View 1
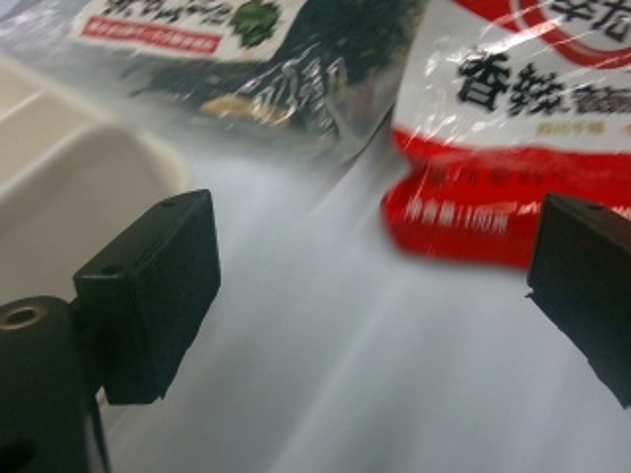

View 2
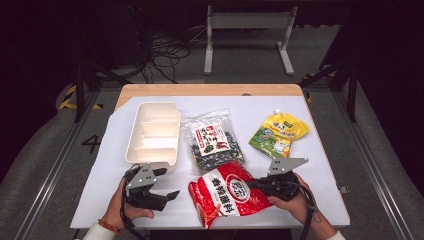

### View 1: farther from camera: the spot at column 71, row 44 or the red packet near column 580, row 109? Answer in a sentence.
The more distant is the spot at column 71, row 44.

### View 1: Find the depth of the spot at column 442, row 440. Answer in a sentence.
The depth is 13.4 centimetres.

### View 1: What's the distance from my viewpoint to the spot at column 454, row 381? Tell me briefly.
14.5 centimetres from the camera.

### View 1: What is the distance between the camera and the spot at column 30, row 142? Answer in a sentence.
The spot at column 30, row 142 sits about 14.3 centimetres away.

